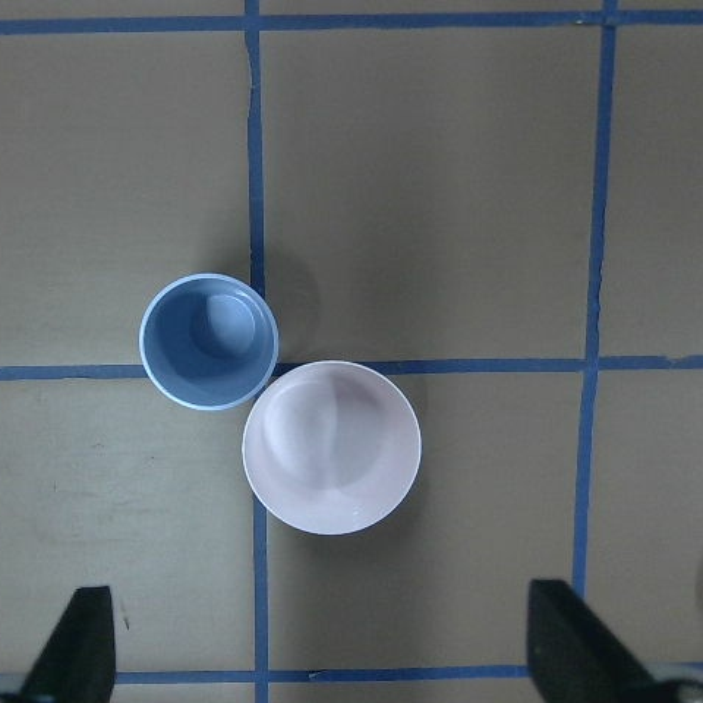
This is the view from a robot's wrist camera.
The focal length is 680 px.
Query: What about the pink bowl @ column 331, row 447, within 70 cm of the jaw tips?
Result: yes
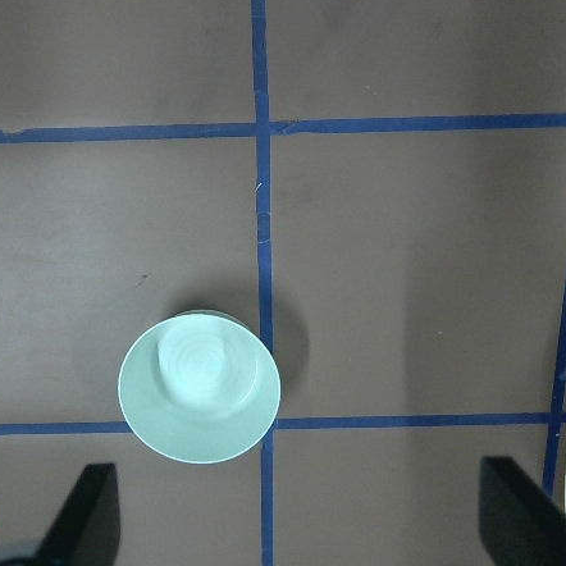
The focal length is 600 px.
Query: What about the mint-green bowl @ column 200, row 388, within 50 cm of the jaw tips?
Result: yes
